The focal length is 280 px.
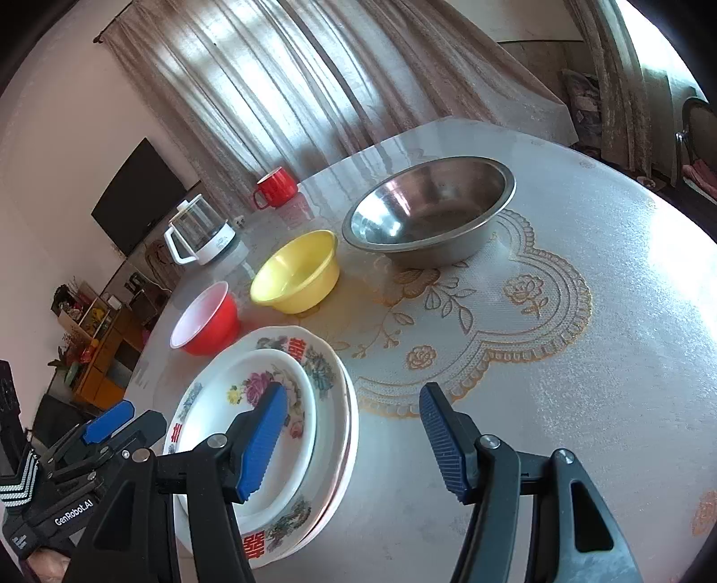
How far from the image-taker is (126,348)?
2.04 m

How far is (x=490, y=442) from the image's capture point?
71 mm

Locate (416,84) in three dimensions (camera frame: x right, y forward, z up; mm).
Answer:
(363, 1127, 1293)

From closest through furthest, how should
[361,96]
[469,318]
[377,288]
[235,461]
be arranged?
[235,461], [469,318], [377,288], [361,96]

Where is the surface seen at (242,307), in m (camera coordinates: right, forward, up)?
(-0.155, 0.369, 0.008)

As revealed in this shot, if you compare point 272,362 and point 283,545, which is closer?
point 283,545

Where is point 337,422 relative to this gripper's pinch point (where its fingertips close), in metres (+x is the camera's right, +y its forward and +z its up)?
(-0.009, 0.008, -0.021)

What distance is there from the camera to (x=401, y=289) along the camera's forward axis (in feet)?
0.78

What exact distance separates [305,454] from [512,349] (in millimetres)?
139

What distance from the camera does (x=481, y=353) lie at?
0.16 metres

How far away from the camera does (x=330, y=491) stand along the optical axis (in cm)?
11.0

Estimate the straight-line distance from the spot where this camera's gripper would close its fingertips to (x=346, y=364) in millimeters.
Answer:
84

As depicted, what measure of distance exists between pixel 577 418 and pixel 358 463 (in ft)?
0.44

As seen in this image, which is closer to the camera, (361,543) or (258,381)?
(361,543)

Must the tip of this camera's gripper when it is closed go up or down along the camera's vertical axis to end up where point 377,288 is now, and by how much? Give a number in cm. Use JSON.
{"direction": "up", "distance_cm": 5.9}

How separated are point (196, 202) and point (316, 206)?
12.86 inches

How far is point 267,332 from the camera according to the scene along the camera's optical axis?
224 millimetres

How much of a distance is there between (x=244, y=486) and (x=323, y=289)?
21.9 centimetres

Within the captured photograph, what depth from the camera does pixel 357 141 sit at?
148.2cm

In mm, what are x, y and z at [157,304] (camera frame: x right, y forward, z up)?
(-1771, 2069, 79)

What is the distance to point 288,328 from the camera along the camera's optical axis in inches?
8.33

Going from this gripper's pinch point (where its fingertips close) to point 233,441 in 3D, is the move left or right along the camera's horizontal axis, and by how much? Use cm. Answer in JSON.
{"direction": "left", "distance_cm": 3.8}

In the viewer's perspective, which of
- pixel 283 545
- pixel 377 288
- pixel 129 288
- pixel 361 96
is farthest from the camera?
pixel 129 288

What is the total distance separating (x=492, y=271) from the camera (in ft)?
0.66

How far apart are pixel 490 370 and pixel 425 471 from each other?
0.07 meters

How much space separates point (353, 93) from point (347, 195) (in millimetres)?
1326

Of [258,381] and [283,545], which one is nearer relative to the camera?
[283,545]
